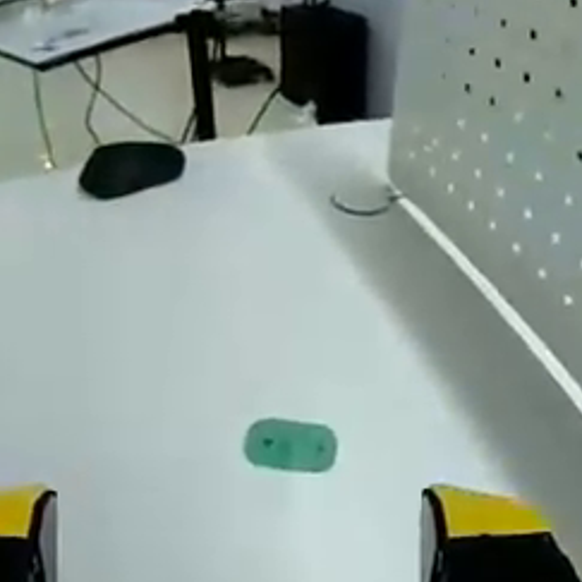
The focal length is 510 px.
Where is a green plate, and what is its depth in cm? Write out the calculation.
Position in the image: (293, 441)
Edges: (242, 440), (338, 450)
Apparent size = √((338 - 242)² + (450 - 440)²) = 97 px
Physical size ≈ 4.7 cm
Distance = focal length × physical size / apparent size = 510 × 4.7 / 97 = 24.7 cm
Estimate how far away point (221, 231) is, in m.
0.395
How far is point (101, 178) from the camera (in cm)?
44.0
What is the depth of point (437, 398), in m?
0.258
